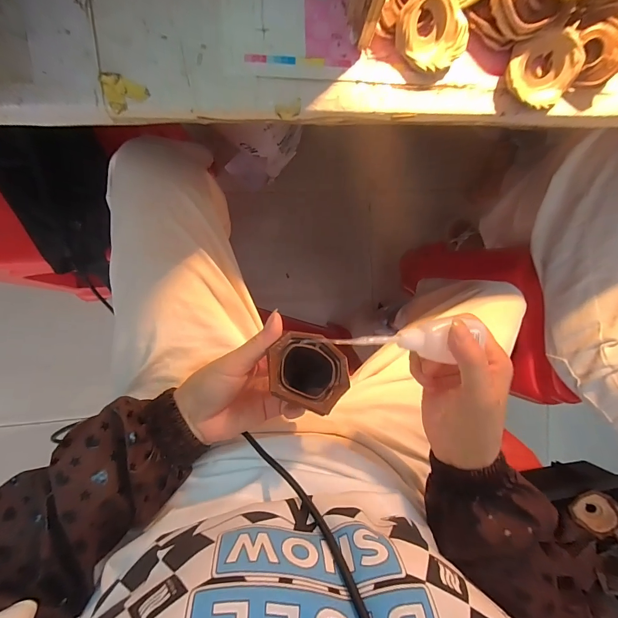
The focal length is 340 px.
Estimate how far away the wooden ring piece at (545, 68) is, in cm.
24.8
